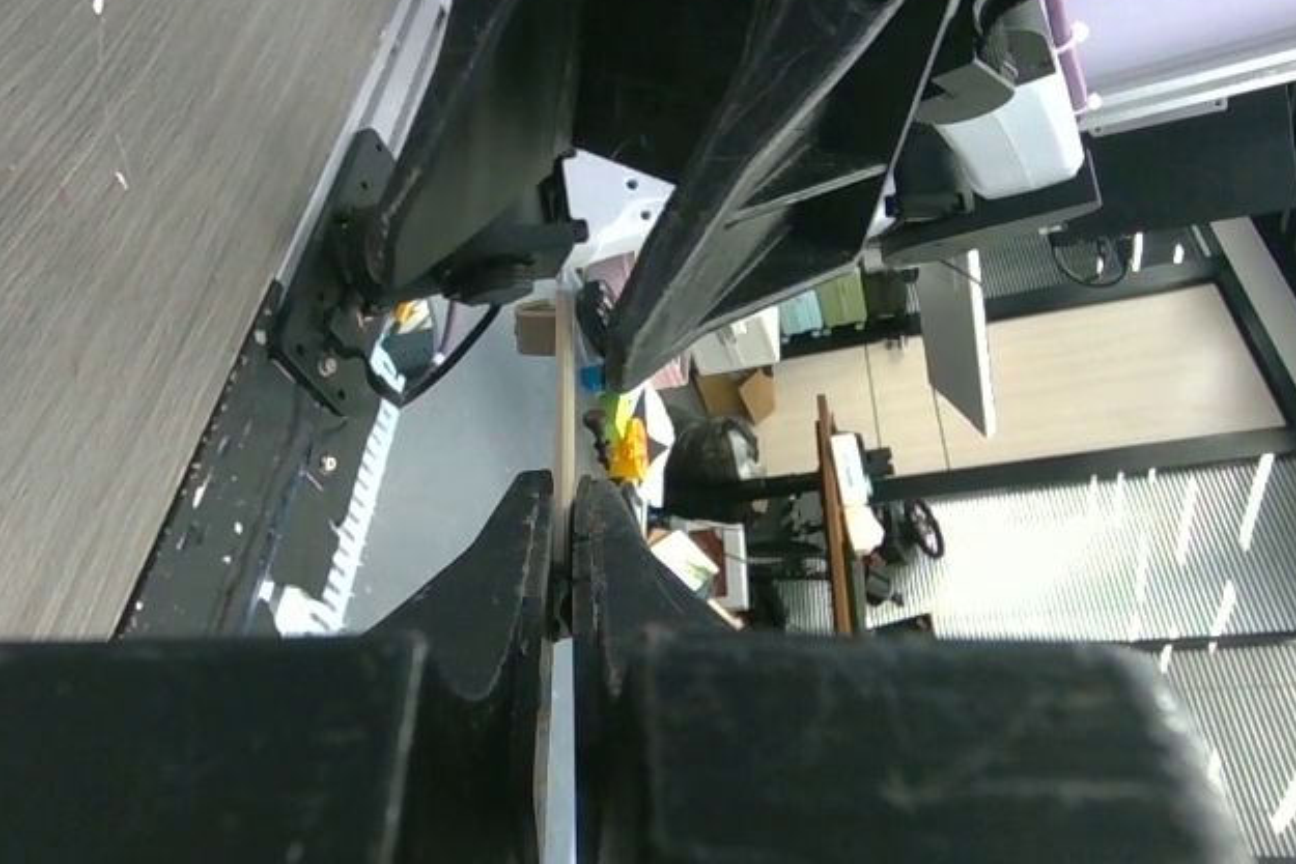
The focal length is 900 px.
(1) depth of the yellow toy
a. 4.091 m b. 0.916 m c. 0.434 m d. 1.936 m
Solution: b
